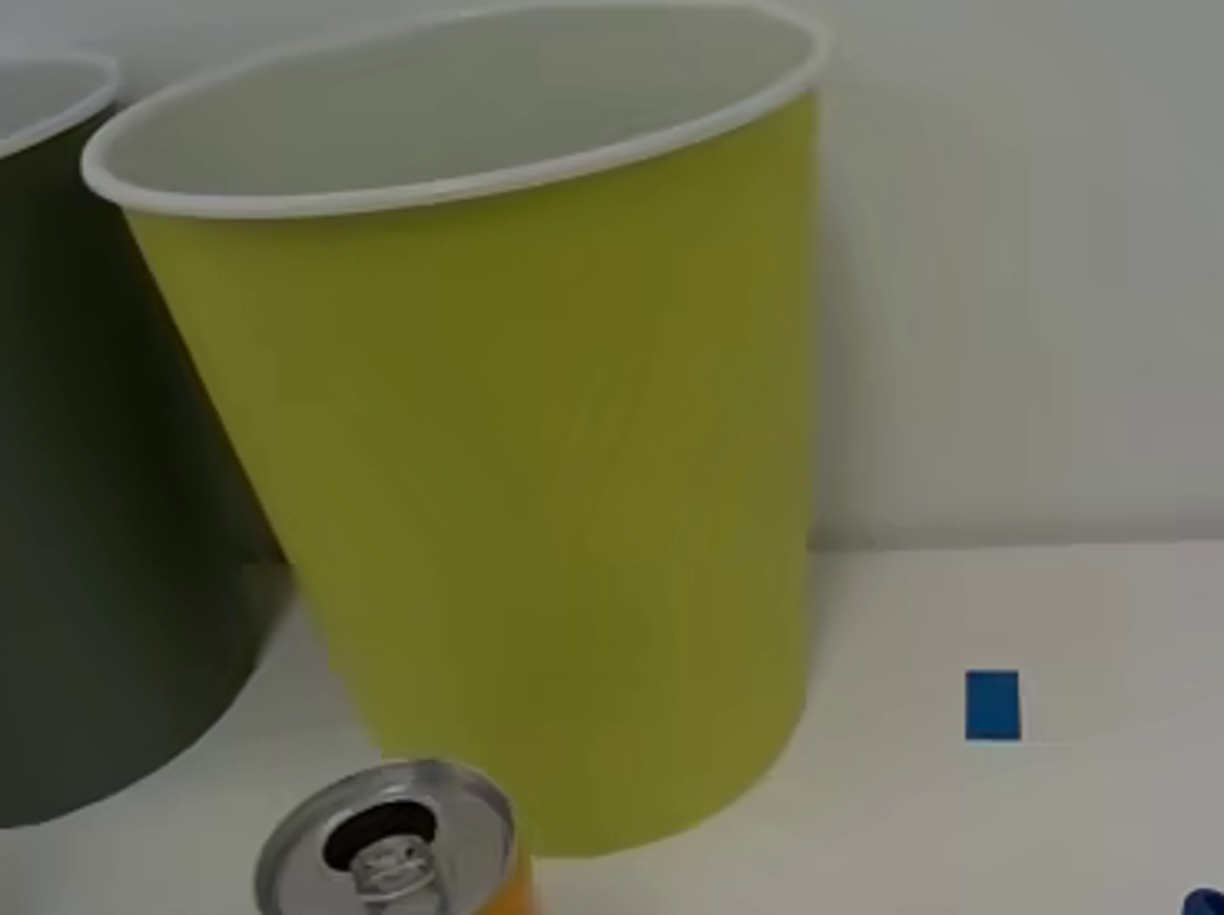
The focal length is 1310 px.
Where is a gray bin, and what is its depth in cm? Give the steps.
Pixel: (77, 551)
Endpoints: (82, 58), (82, 803)
Size in the image = 803 - 58 = 745 px
Physical size: about 26.5 cm
Distance = focal length * physical size / size in the image = 1310 * 26.5 / 745 = 46.6 cm
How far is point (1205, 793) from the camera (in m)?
0.417
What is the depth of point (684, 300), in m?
0.321
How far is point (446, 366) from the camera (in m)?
0.312
